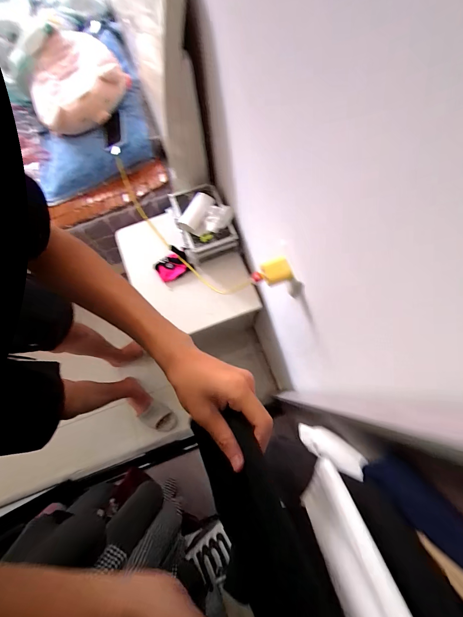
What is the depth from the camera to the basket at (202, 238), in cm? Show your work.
Opposite edges: (194, 187), (216, 255)
Physical size parallel to the image plane ~ 22.7 cm
Size in pixels = sqrt((216 - 194)**2 + (255 - 187)**2) = 71 px
Focal length ~ 280 px
Distance from the camera = focal length * physical size / size in pixels = 280 * 22.7 / 71 = 89.5 cm
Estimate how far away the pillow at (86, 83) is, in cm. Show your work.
Opposite edges: (70, 30), (70, 136)
Physical size parallel to the image plane ~ 34.4 cm
Size in pixels = 136 - 30 = 106 px
Distance from the camera = focal length * physical size / size in pixels = 280 * 34.4 / 106 = 90.9 cm
